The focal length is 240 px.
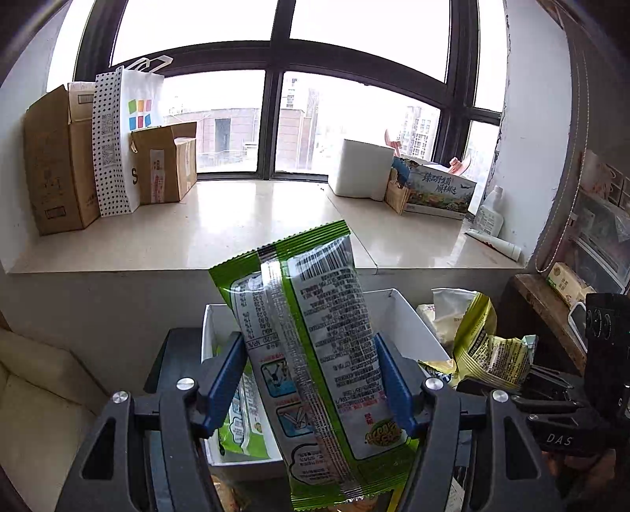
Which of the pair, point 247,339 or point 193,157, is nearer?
point 247,339

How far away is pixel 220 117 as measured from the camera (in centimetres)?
66.9

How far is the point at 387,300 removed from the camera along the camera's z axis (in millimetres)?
381

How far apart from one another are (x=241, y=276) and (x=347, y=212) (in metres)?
0.53

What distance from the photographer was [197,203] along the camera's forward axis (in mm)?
560

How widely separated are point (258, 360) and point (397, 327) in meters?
0.31

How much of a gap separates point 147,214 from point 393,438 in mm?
642

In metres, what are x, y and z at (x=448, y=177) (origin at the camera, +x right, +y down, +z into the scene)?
(0.439, -0.306, 0.642)

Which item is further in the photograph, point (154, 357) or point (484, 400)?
point (154, 357)

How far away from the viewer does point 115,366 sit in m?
0.44

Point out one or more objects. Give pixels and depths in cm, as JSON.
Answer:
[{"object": "printed carton", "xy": [437, 193], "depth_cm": 67.2}, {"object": "white box", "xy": [406, 323], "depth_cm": 35.0}, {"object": "green snack packet", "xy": [327, 299], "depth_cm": 10.6}, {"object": "paper bag", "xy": [126, 138], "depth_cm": 40.1}, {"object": "white block", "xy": [362, 169], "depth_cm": 66.8}]

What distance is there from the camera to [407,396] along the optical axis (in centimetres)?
7.2

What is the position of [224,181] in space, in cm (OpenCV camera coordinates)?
(-29.7, -31.4, 75.1)

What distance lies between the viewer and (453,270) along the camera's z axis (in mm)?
448

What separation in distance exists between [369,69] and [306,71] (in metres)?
0.22

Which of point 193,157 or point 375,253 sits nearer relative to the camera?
point 375,253

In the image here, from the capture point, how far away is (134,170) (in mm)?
469

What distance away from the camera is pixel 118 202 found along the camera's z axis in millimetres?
463
